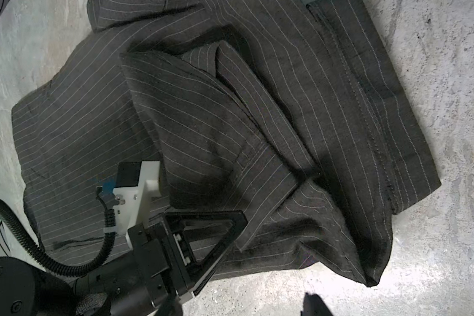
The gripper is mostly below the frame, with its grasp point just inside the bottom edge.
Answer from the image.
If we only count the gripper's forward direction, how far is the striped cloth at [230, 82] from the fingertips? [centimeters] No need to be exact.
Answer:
23 cm
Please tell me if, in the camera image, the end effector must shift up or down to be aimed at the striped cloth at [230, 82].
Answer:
up
